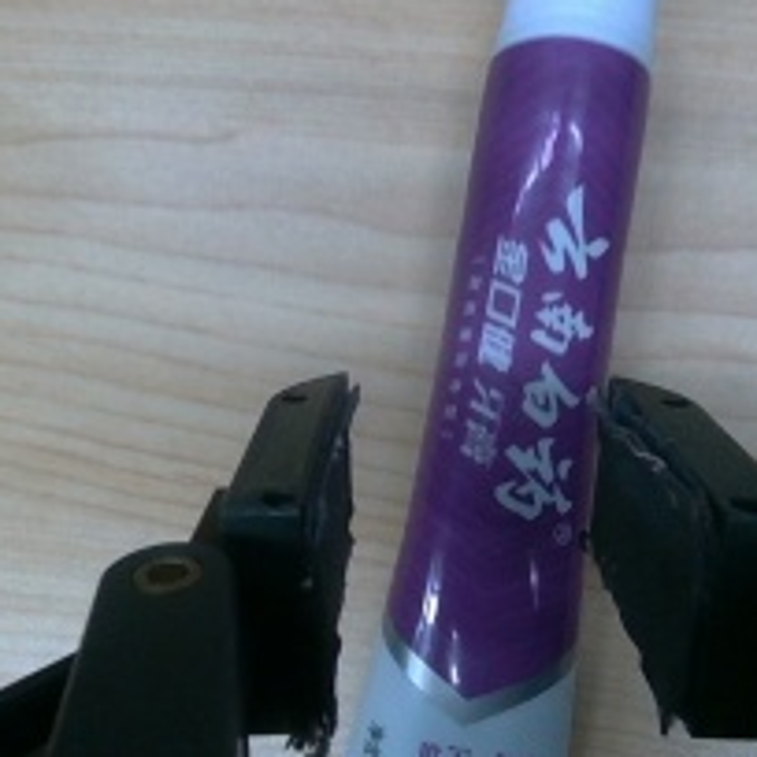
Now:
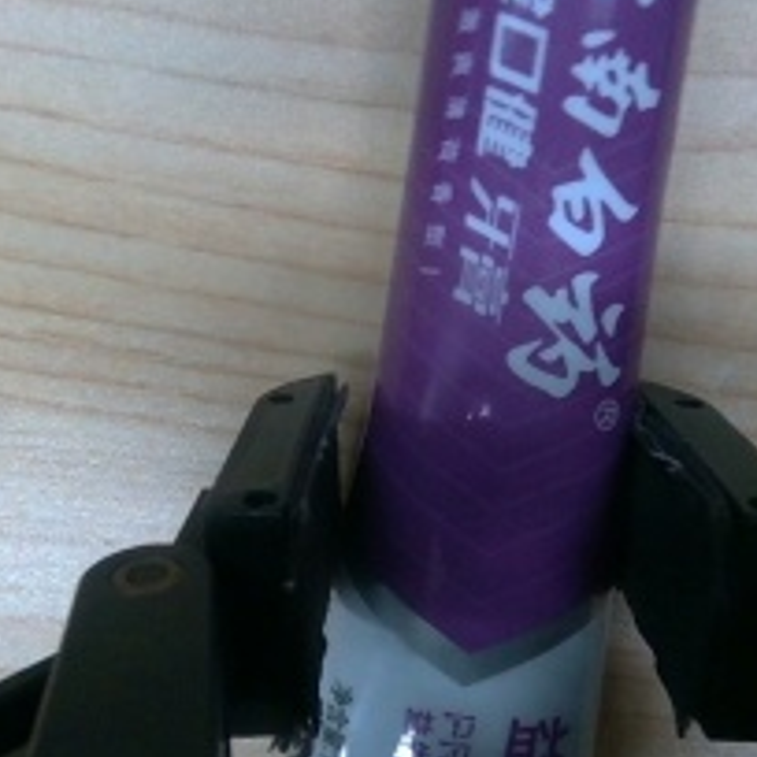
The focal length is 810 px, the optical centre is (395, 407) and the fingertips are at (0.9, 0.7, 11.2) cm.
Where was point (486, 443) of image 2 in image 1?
[479, 547]
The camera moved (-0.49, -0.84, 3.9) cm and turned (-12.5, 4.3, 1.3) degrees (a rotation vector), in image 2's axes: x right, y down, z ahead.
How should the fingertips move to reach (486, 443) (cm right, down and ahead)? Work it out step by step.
In image 1: (479, 547)
Lens distortion: small
With the camera's turn undone = (479, 547) rotated by (12.5, -4.3, -1.3) degrees = (418, 367)
Disparity in y = 367 − 443 = -76 px
Pixels from centre = 367 − 407 = -40 px
Depth = (focal length × move down − pixels from centre × move ahead) / disparity = (810 × (-0.84) − (-40) × 3.9) / (-76) = (-680.4 − (-156)) / (-76) = -524.4 / (-76) = 6.9 cm
Right of the camera = (x − centre x) × depth / focal length = (486 − 395) × 6.9 / 810 = 0.8 cm
Down from the camera = (y − centre y) × depth / focal length = (443 − 407) × 6.9 / 810 = 0.3 cm
From the fingertips = (right, down, depth) − fingertips = (0.8, 0.3, 6.9) − (0.9, 0.7, 11.2) = (-0.1, -0.4, -4.3) cm
Between the fingers? maybe
